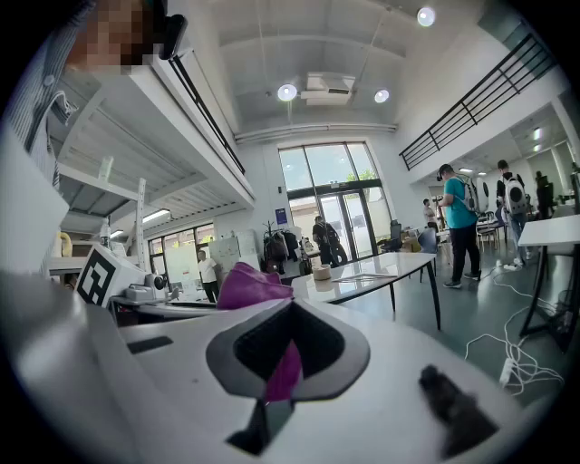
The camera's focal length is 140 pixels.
If you measured from the camera, would the spot at (285, 149) or the spot at (388, 288) be closer? -> That would be the spot at (388, 288).
How long would a straight line from the spot at (237, 260) to the small coat rack located at (275, 244) be? -> The distance is about 1.18 m.
I want to know how far the spot at (324, 124) is from the spot at (372, 256). -> I get 4.84 m.
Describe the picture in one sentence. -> A fisheye view from a gripper shows a bright, high-ceilinged workspace with white tables, a purple object in front and several people standing around.
The spot at (372, 256) or the small coat rack located at (275, 244), farther from camera? -> That's the spot at (372, 256).
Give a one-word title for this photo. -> Workshop
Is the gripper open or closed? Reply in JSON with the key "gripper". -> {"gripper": "closed"}
